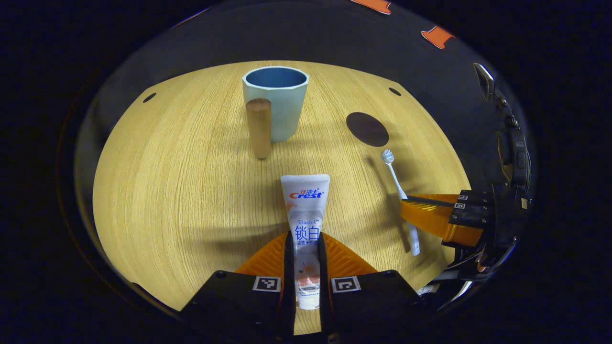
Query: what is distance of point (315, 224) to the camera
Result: About 130 mm
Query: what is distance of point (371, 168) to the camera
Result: About 225 mm
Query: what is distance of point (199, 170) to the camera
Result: About 178 mm
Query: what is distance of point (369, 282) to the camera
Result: About 61 mm
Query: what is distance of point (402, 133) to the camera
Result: About 290 mm
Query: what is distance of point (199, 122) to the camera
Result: About 213 mm
